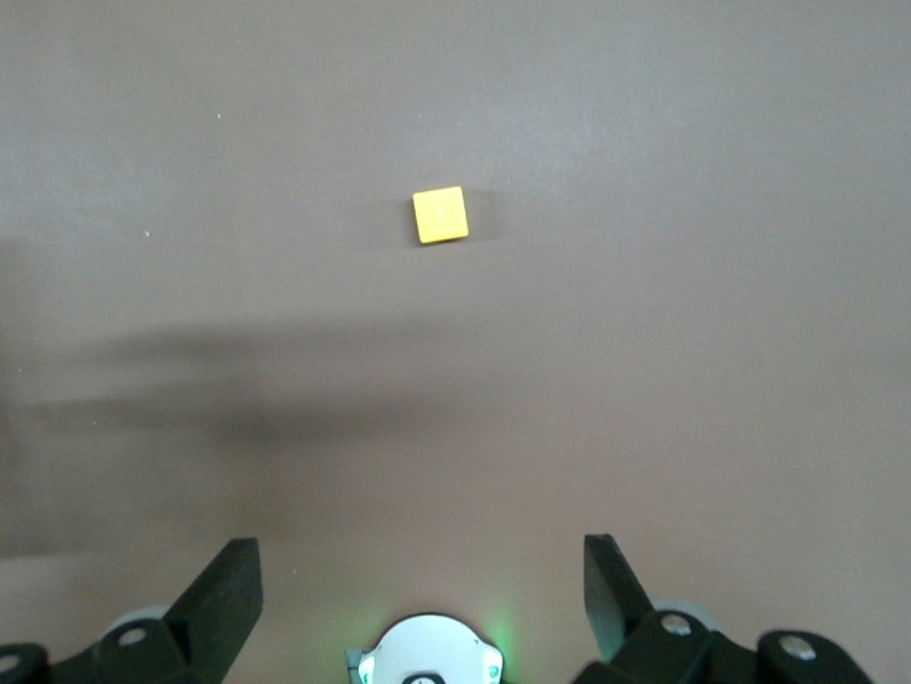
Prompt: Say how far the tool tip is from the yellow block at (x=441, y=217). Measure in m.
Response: 0.433

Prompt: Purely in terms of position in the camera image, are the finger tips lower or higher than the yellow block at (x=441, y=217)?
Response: lower

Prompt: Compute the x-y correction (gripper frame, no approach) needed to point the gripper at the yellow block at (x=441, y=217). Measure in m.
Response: left 0.002; up 0.141

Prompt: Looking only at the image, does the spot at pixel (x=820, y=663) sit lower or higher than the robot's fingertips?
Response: lower

